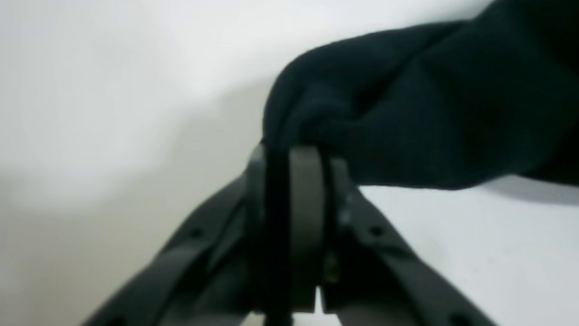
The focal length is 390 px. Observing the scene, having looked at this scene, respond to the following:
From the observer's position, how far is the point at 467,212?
162mm

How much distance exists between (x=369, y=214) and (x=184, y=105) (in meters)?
0.147

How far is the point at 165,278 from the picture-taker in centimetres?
7.1

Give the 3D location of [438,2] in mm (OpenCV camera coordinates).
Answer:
(61, -66, 166)

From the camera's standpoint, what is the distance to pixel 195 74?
0.212 m

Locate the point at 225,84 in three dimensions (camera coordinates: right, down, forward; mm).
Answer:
(-33, -40, 204)

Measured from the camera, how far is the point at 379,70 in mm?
150

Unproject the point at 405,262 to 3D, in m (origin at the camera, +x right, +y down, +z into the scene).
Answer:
(0.023, 0.020, 0.075)

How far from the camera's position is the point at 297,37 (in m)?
0.190

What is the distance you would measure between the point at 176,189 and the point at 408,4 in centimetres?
14.1

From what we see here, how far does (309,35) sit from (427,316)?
15.1 centimetres

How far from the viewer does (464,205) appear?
163 millimetres

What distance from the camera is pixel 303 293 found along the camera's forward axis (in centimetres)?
9.6

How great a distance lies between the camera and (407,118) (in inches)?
5.55

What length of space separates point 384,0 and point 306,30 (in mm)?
37

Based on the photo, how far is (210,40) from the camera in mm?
211
